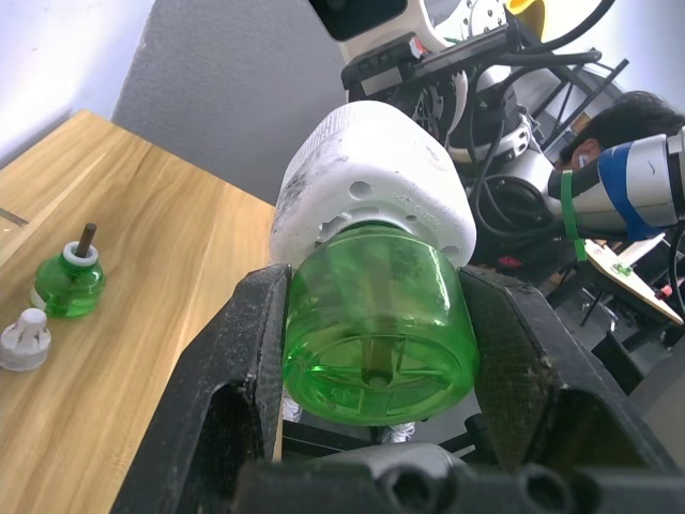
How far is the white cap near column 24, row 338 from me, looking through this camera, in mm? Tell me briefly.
It's about 196 millimetres away.

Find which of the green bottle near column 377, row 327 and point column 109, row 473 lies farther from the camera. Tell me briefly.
My answer is point column 109, row 473.

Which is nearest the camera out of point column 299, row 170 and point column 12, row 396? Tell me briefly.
The nearer one is point column 299, row 170.

